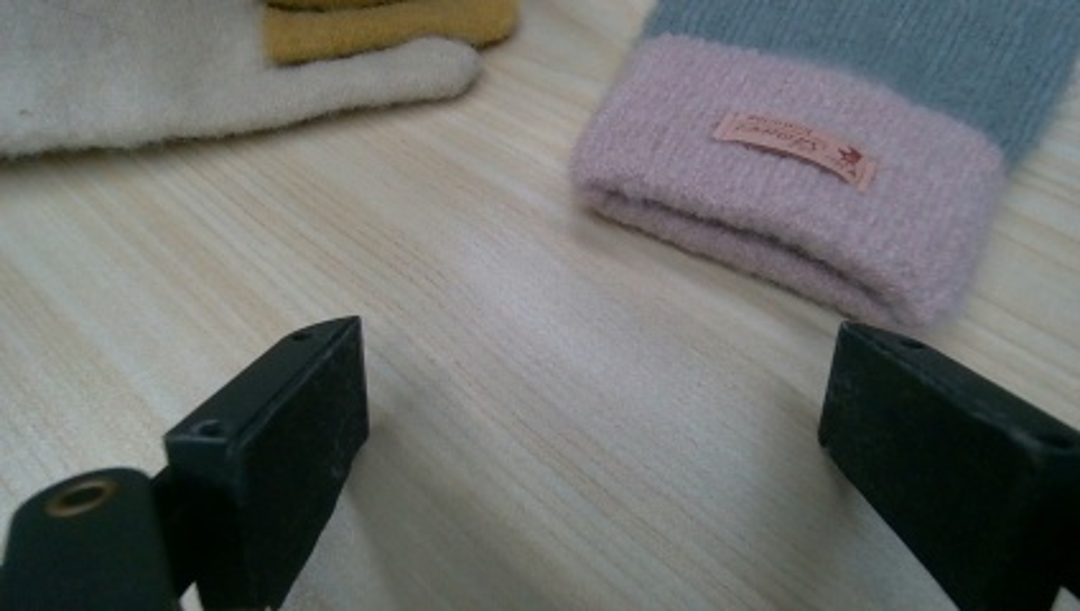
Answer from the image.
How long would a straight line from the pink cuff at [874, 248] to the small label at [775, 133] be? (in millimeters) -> 31 millimeters
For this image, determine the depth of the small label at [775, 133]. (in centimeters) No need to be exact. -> 11 centimeters
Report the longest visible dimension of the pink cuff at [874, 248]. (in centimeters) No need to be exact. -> 8 centimeters
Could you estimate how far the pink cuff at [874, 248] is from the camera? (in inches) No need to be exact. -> 4 inches
